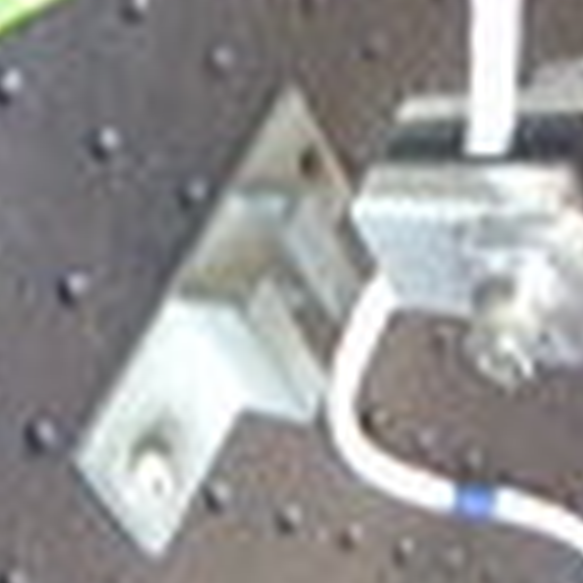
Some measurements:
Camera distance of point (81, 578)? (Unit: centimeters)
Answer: 18.7
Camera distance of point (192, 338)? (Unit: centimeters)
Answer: 20.0
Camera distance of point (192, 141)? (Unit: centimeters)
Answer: 20.2
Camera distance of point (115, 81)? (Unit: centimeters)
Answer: 18.7
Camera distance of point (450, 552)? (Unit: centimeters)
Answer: 27.6
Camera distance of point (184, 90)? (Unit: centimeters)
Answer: 20.0
